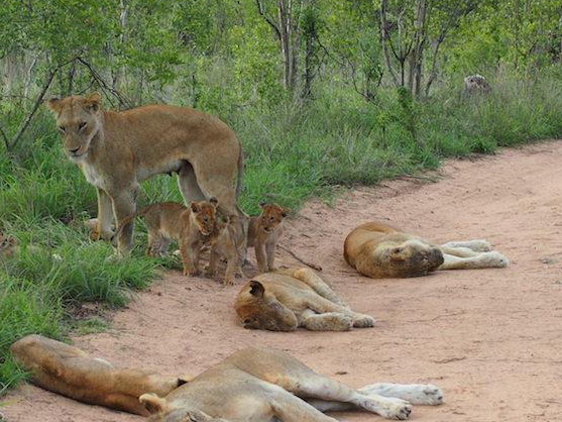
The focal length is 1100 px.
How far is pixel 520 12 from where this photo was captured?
1962cm

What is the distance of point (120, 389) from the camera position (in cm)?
563

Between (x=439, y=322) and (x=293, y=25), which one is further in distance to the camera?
(x=293, y=25)

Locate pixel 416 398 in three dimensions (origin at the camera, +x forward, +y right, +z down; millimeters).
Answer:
(5788, 709, 984)

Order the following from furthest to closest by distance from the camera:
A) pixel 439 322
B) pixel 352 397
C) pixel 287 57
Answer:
pixel 287 57 → pixel 439 322 → pixel 352 397

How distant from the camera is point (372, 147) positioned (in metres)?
13.8

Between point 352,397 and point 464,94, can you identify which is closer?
point 352,397

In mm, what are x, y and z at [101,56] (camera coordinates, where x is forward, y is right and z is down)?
(11048, -1819, -1569)

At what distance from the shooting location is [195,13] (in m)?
12.4

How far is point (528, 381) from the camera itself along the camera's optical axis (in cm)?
614

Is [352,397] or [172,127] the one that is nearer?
[352,397]

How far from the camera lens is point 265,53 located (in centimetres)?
1752

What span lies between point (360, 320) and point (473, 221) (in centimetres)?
439

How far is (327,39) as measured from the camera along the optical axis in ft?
59.7

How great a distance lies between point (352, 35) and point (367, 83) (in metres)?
2.14

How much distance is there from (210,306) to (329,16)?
10.0m

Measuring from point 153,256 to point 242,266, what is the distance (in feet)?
2.55

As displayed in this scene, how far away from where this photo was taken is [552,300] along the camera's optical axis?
8194mm

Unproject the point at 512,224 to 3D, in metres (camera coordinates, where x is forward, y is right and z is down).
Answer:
(11.49, 2.39, 0.14)

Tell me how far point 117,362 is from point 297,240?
14.1 ft

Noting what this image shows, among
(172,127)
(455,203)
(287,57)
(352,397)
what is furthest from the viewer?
(287,57)

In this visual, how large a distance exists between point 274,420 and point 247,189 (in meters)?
5.99

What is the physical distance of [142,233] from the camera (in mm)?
9642
